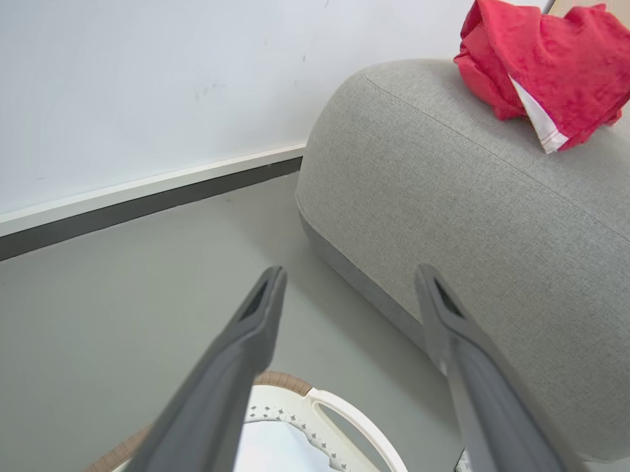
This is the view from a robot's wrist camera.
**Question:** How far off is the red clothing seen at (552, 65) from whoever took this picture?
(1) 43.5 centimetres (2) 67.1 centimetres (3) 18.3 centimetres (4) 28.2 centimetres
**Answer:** 4

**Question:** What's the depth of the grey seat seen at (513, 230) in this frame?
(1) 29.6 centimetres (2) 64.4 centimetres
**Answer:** 1

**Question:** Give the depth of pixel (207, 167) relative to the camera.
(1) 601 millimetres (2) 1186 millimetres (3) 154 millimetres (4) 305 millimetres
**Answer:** 1

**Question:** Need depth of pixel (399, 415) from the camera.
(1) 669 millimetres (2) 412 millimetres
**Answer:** 2

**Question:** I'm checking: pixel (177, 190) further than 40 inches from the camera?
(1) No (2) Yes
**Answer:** 1

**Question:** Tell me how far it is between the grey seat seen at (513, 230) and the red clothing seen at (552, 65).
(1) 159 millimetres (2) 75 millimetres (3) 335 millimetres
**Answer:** 1

